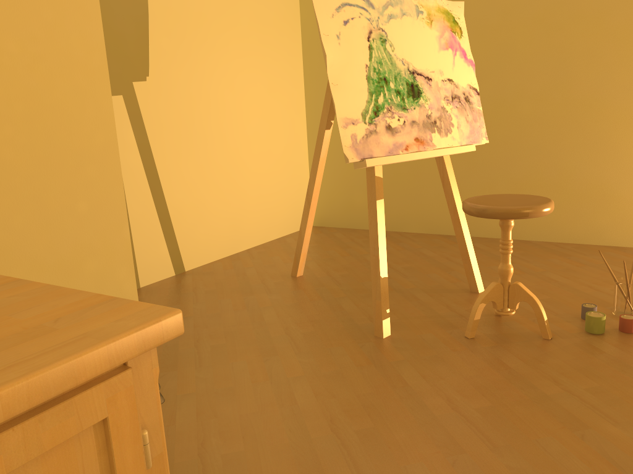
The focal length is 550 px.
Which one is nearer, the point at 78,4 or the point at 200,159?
the point at 78,4

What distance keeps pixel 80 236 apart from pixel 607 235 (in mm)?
3309

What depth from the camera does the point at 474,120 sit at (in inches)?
108

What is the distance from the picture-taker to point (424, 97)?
2.48 m

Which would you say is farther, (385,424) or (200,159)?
(200,159)

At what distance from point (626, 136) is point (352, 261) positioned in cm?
184

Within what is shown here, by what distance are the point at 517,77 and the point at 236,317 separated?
2.44 meters

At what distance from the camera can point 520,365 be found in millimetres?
1976

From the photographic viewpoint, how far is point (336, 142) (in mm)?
4436

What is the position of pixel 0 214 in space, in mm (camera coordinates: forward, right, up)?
(1112, -642, 46)

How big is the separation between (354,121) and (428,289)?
111cm

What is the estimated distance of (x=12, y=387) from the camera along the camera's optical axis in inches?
17.2

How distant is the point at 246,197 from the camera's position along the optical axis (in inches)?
156

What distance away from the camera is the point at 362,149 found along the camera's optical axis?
2.18 meters

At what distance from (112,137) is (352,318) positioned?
150 cm

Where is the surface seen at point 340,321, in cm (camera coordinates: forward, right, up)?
(250, 11, -38)

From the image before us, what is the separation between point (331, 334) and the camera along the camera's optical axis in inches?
92.4

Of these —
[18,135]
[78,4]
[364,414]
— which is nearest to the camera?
[18,135]

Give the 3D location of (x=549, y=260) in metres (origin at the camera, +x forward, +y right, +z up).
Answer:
(3.28, 1.39, -0.14)

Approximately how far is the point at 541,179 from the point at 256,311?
219cm

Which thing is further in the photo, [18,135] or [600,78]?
[600,78]

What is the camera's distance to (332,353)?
216 centimetres

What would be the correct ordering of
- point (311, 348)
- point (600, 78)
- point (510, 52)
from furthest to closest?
1. point (510, 52)
2. point (600, 78)
3. point (311, 348)
